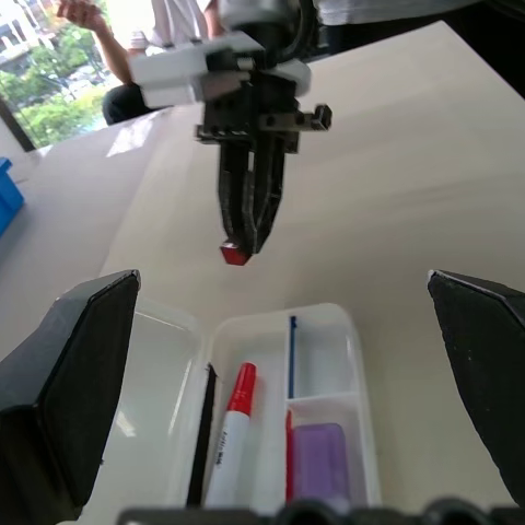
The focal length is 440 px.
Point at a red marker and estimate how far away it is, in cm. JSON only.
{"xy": [231, 443], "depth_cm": 21.9}
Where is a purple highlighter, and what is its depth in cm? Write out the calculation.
Position in the image: (321, 475)
Opposite edges: (293, 469), (347, 467)
Apparent span = √((347 − 293)² + (469 − 467)²) = 54 px
Real span ≈ 2.4 cm
Depth = focal length × real span ÷ apparent span = 440 × 2.4 ÷ 54 = 19.6 cm
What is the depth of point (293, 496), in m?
0.189
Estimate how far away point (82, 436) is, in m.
0.070
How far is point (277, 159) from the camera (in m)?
0.265
